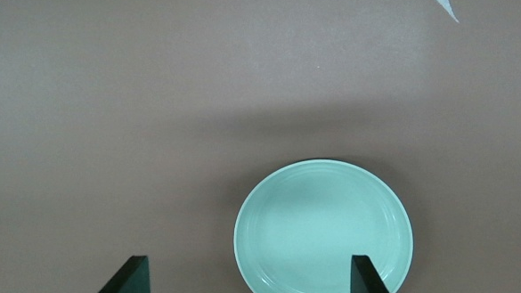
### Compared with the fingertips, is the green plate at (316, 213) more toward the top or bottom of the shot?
Top

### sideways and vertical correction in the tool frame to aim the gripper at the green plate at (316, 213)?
Right by 6.1 centimetres; down by 5.1 centimetres

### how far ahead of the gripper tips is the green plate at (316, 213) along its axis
Roughly 23.2 centimetres

